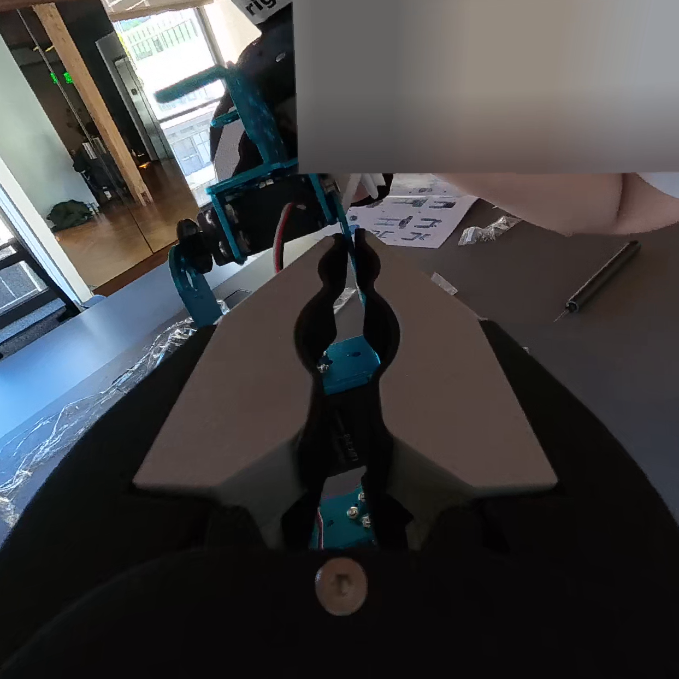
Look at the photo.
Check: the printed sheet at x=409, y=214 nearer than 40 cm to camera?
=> No.
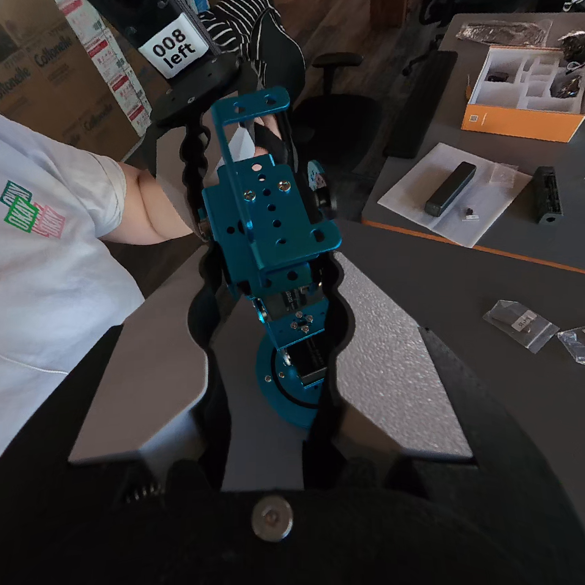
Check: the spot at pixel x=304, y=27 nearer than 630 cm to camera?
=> Yes.
